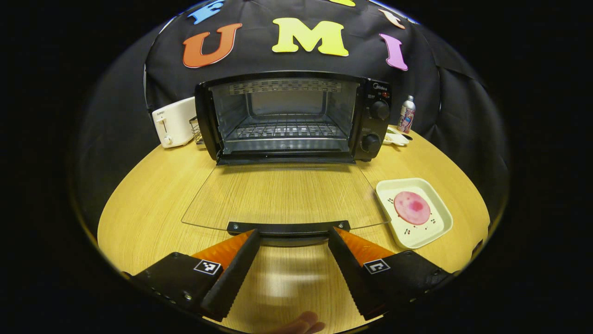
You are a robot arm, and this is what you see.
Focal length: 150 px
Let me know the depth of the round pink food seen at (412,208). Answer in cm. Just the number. 18.5
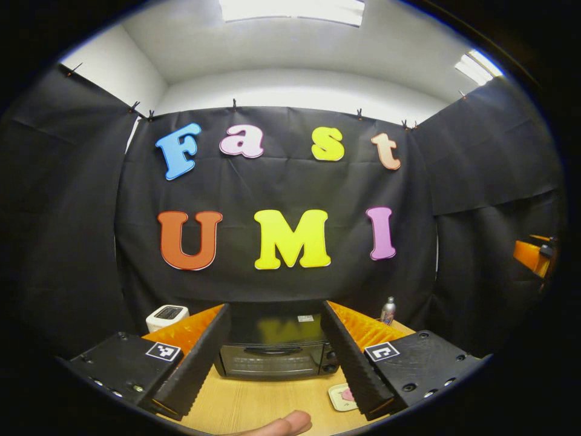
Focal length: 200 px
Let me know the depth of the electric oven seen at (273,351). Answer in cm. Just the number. 34.9
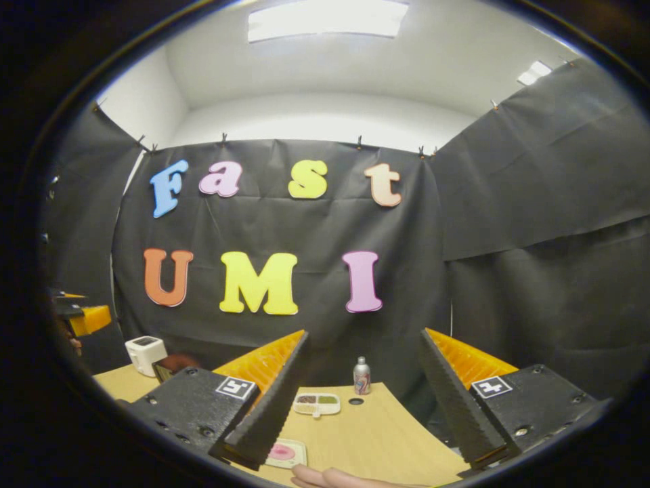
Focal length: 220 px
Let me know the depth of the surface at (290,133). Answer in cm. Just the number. 117.3
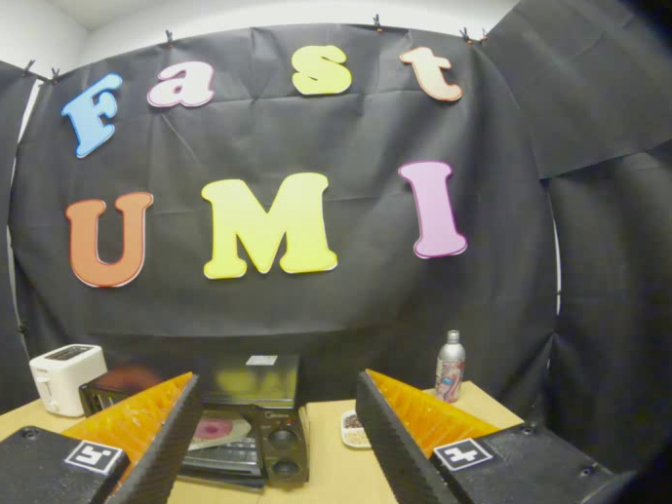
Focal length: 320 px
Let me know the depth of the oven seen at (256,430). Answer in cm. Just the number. 34.8
